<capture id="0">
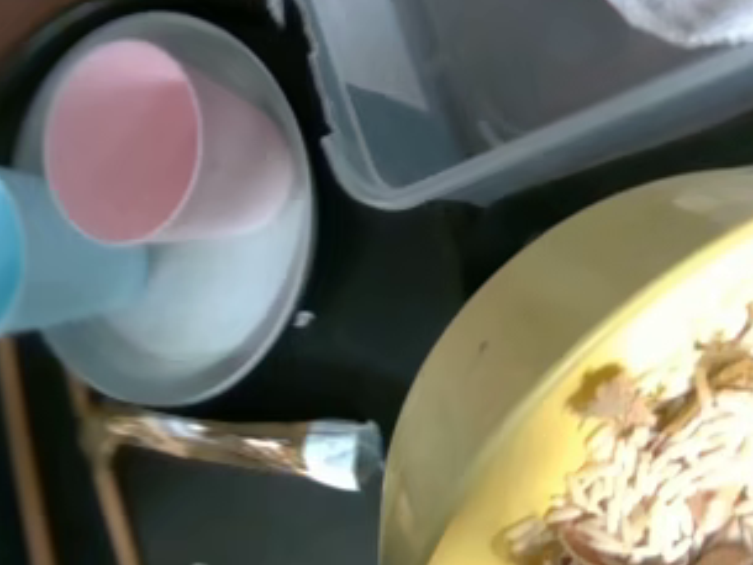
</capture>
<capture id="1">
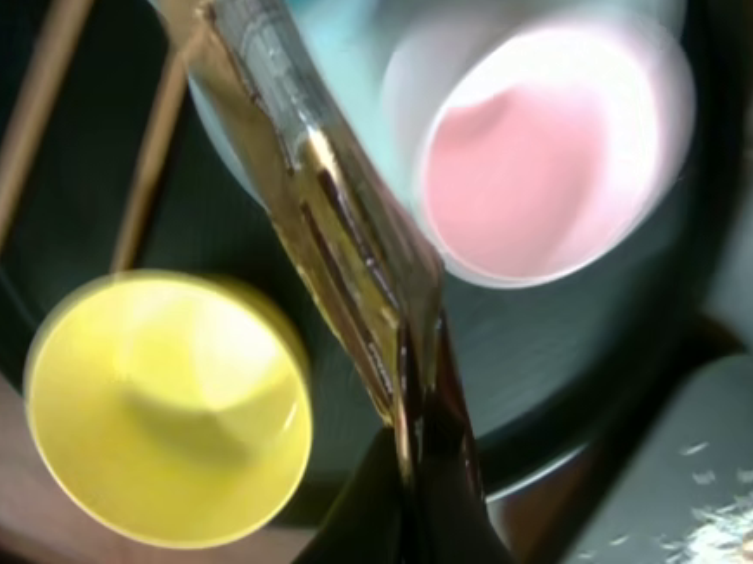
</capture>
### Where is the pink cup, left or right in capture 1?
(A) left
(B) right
B

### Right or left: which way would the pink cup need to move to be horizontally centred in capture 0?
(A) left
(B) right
B

